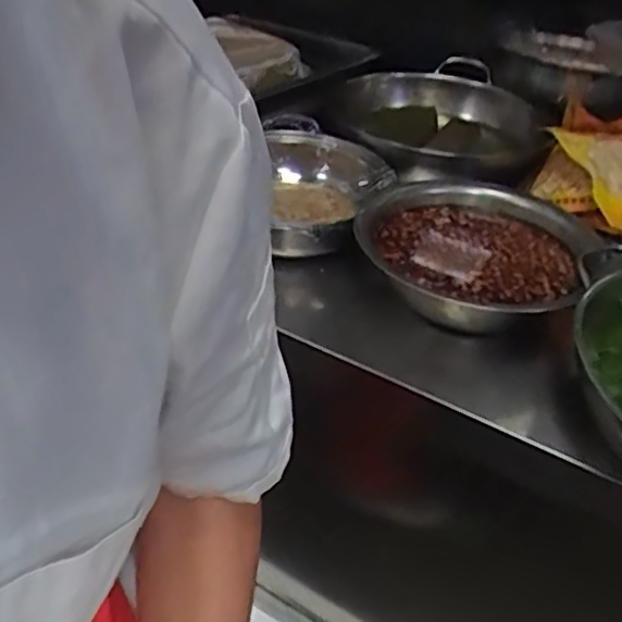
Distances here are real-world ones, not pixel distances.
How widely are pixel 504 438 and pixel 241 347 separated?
0.419 m

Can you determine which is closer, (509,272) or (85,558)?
(85,558)

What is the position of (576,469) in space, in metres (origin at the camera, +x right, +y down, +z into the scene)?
(0.244, 0.145, 0.598)

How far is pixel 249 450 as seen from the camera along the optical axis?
0.333 metres

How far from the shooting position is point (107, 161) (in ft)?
0.647

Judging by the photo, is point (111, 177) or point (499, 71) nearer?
point (111, 177)

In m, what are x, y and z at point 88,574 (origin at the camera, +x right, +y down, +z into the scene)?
(-0.076, 0.090, 0.224)

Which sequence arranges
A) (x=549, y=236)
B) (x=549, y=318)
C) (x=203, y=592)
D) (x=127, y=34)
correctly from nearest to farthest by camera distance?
1. (x=127, y=34)
2. (x=203, y=592)
3. (x=549, y=318)
4. (x=549, y=236)

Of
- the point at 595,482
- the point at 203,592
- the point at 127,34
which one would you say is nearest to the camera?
the point at 127,34

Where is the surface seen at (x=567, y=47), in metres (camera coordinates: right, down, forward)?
(0.419, -0.432, 1.069)

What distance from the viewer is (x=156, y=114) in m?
0.203

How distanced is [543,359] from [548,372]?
14 millimetres

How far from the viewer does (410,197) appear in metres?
0.806

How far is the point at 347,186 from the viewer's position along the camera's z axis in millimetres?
866

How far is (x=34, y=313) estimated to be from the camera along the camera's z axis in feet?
0.619

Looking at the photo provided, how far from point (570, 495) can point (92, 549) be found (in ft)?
1.722

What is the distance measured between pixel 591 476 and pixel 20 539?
0.527m

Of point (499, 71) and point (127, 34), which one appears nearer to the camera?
point (127, 34)

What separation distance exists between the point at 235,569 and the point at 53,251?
9.96 inches

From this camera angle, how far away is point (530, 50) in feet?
3.485

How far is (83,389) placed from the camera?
198 millimetres

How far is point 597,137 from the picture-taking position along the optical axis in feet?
2.769

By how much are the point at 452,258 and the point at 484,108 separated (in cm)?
45.8
